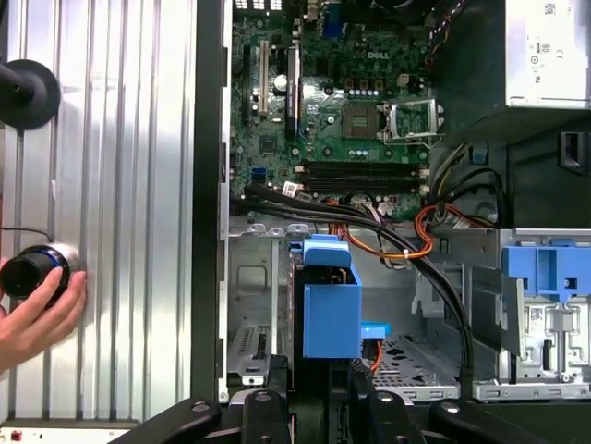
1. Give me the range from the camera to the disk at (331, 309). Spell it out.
one hundred twenty-four millimetres
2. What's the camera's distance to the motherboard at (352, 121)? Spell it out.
four hundred forty-two millimetres
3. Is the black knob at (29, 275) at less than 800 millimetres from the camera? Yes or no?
yes
